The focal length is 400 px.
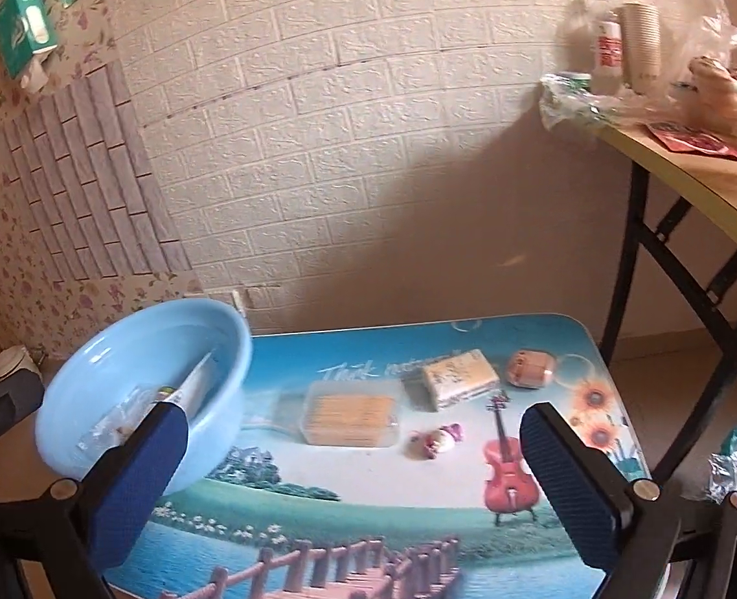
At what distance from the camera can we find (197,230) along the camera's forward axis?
91.3 cm

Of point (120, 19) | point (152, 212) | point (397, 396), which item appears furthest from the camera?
point (152, 212)

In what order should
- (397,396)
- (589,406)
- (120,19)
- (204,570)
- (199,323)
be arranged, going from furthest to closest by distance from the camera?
(120,19) → (199,323) → (397,396) → (589,406) → (204,570)

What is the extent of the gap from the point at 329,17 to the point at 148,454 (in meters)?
0.769

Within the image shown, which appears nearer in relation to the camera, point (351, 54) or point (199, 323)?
point (199, 323)

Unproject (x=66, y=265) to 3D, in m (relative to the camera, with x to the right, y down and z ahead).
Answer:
(-1.002, -0.107, 1.034)

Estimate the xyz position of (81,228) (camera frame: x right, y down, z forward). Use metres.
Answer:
(-0.855, -0.206, 0.945)

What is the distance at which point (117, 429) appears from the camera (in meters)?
0.338

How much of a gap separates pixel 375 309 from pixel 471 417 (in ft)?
2.144

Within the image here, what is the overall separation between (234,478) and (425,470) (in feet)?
0.575

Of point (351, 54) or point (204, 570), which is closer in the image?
point (204, 570)

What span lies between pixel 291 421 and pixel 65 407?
259 millimetres

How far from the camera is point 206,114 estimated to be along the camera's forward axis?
2.414ft

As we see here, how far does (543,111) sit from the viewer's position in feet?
1.754

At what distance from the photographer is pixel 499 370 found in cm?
39.0

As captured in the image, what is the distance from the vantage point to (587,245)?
820 mm

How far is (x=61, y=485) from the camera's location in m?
0.059

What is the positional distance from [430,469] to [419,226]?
0.619m

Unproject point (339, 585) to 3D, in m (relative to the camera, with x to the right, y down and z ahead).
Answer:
(-0.019, 0.210, 0.235)

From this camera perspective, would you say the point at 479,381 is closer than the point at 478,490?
No

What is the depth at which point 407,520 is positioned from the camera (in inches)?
10.79

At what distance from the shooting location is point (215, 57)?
0.659 metres

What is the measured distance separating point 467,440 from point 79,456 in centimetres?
37.9
